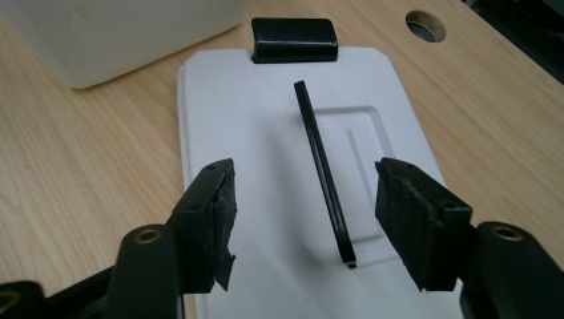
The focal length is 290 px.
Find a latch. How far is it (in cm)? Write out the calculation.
Position in the image: (293, 40)
Opposite edges: (254, 40), (337, 40)
Size in the image = 337 - 254 = 83 px
Real size ≈ 6.6 cm
Distance from the camera = focal length × real size / size in the image = 290 × 6.6 / 83 = 23.1 cm
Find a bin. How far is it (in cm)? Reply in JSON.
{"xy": [120, 33], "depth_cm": 19.1}
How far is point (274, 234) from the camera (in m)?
0.17
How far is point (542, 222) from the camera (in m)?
0.24
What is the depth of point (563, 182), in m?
0.27
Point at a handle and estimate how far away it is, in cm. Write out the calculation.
Position in the image: (326, 173)
Opposite edges: (298, 81), (351, 268)
Size in the image = √((351 - 298)² + (268 - 81)²) = 194 px
Real size ≈ 12.8 cm
Distance from the camera = focal length × real size / size in the image = 290 × 12.8 / 194 = 19.1 cm
